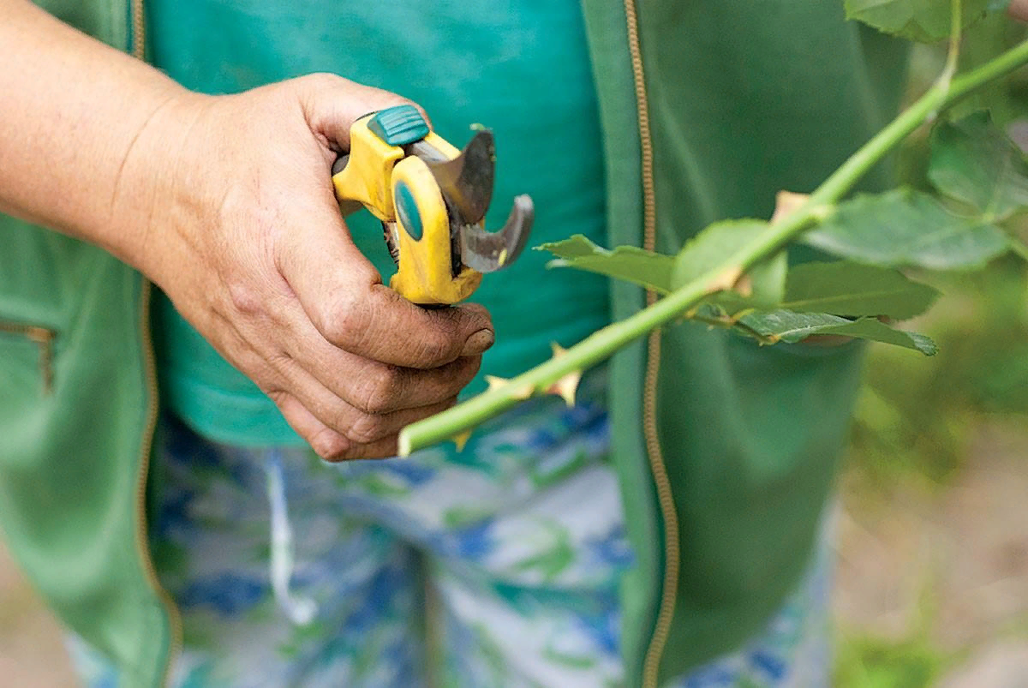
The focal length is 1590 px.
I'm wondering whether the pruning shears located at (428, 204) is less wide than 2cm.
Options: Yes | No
No
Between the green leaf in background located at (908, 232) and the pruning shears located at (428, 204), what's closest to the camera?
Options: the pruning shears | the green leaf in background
the green leaf in background
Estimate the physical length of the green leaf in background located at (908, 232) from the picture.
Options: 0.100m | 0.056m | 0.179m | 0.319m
0.056m
